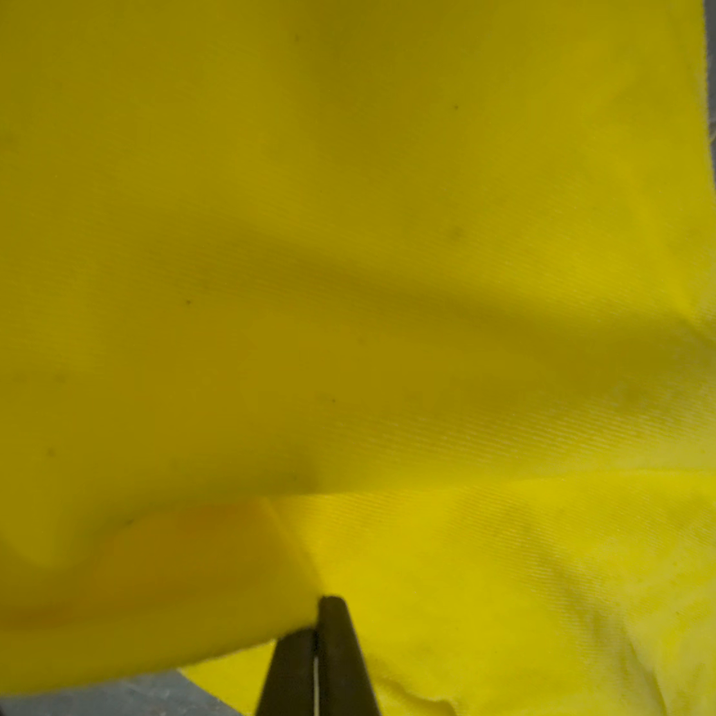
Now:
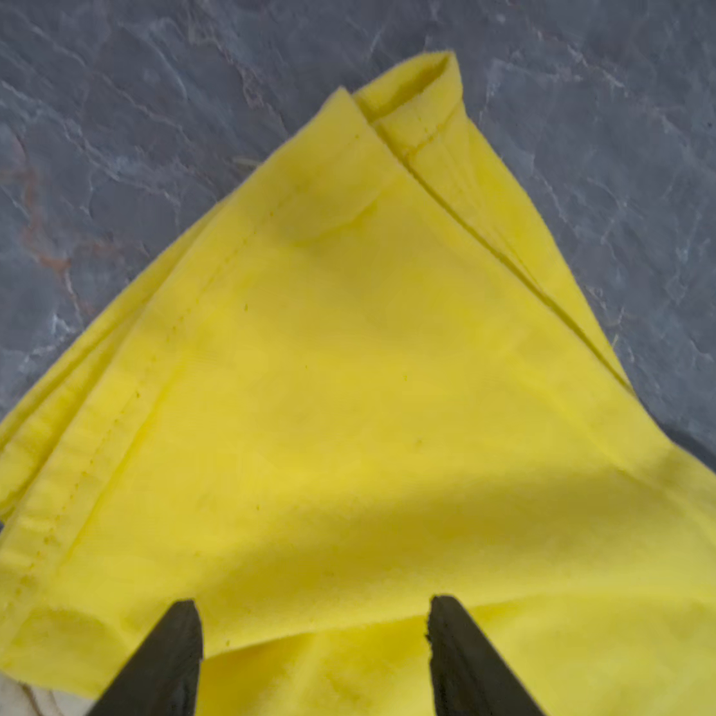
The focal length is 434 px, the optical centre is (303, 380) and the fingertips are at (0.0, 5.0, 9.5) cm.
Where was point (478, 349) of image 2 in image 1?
[564, 91]
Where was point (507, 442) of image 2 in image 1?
[569, 256]
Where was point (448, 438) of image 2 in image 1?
[497, 233]
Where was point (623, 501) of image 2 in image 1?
[683, 357]
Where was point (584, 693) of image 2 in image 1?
[571, 576]
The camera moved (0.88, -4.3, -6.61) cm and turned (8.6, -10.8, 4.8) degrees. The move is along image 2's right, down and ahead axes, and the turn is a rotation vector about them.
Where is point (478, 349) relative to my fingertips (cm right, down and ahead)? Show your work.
Same point in image 1: (564, 91)
Lens distortion: small
With the camera's turn undone = (564, 91) rotated by (-8.6, 10.8, -4.8) degrees = (633, 122)
Shift in y = 122 - 349 = -227 px
Pixels from centre = 122 - 380 = -258 px
Depth = (focal length * move down - pixels from centre * move ahead) / shift = (434 * (-4.3) - (-258) * (-6.61)) / (-227) = (-1866.2 - 1705.38) / (-227) = -3571.58 / (-227) = 15.7 cm
Right of the camera = (x - centre x) * depth / focal length = (478 - 303) * 15.7 / 434 = 6.3 cm
Down from the camera = (y - centre y) * depth / focal length = (349 - 380) * 15.7 / 434 = -1.1 cm
Offset = (right, down, depth) - fingertips = (6.3, -1.1, 15.7) - (0.0, 5.0, 9.5) = (6.3, -6.1, 6.2) cm
Between the fingers? no
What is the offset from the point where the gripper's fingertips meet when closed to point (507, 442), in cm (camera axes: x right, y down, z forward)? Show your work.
Same point in image 1: (569, 256)
Lens distortion: small
With the camera's turn undone = (569, 256) rotated by (-8.6, 10.8, -4.8) degrees = (674, 284)
Shift in x = 674 - 507 = 167 px
Pixels from centre = 674 - 303 = 371 px
Depth = (focal length * move right - pixels from centre * move ahead) / shift = (434 * 0.88 - 371 * (-6.61)) / 167 = (381.92 - (-2452.31)) / 167 = 2834.23 / 167 = 17.0 cm
Right of the camera = (x - centre x) * depth / focal length = (507 - 303) * 17.0 / 434 = 8.0 cm
Down from the camera = (y - centre y) * depth / focal length = (442 - 380) * 17.0 / 434 = 2.4 cm
Offset = (right, down, depth) - fingertips = (8.0, 2.4, 17.0) - (0.0, 5.0, 9.5) = (8.0, -2.6, 7.5) cm
Between the fingers? no
